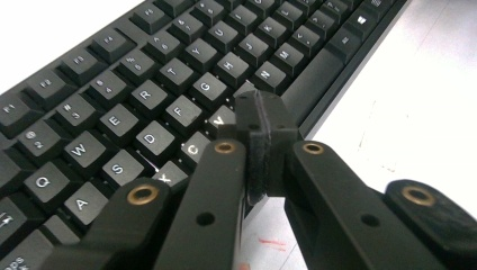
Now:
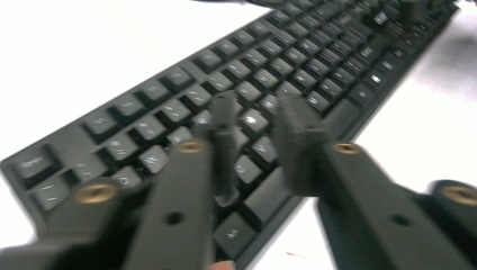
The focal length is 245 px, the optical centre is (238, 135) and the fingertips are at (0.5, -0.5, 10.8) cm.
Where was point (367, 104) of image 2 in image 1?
[351, 53]
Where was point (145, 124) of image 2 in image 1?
[70, 106]
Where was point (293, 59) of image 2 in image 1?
[256, 4]
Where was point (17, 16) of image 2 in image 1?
out of view
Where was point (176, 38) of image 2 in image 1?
out of view
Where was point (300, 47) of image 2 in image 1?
out of view
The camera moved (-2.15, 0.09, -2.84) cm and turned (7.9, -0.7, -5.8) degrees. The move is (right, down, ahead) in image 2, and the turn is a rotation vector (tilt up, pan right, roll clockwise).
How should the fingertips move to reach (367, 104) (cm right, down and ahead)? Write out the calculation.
In image 1: (351, 53)
Lens distortion: small
With the camera's turn undone = (351, 53) rotated by (-7.9, 0.7, 5.8) degrees = (357, 100)
Disparity in x = 357 - 367 = -10 px
Pixels from centre = 357 - 238 = 119 px
Depth = (focal length * move right - pixels from centre * move ahead) / disparity = (245 * (-2.15) - 119 * (-2.84)) / (-10) = (-526.75 - (-337.96)) / (-10) = -188.79 / (-10) = 18.9 cm
Right of the camera = (x - centre x) * depth / focal length = (367 - 238) * 18.9 / 245 = 10.0 cm
Down from the camera = (y - centre y) * depth / focal length = (104 - 135) * 18.9 / 245 = -2.4 cm
Offset = (right, down, depth) - fingertips = (10.0, -2.4, 18.9) - (0.5, -0.5, 10.8) = (9.5, -1.9, 8.1) cm
Between the fingers? no
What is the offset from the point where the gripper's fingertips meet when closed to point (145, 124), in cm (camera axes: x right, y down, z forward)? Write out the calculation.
In image 1: (70, 106)
Lens distortion: small
With the camera's turn undone = (70, 106) rotated by (-7.9, 0.7, 5.8) degrees = (78, 124)
Disparity in x = 78 - 145 = -67 px
Pixels from centre = 78 - 238 = -160 px
Depth = (focal length * move right - pixels from centre * move ahead) / disparity = (245 * (-2.15) - (-160) * (-2.84)) / (-67) = (-526.75 - 454.4) / (-67) = -981.15 / (-67) = 14.6 cm
Right of the camera = (x - centre x) * depth / focal length = (145 - 238) * 14.6 / 245 = -5.5 cm
Down from the camera = (y - centre y) * depth / focal length = (124 - 135) * 14.6 / 245 = -0.7 cm
Offset = (right, down, depth) - fingertips = (-5.5, -0.7, 14.6) - (0.5, -0.5, 10.8) = (-6.0, -0.2, 3.8) cm
Between the fingers? no
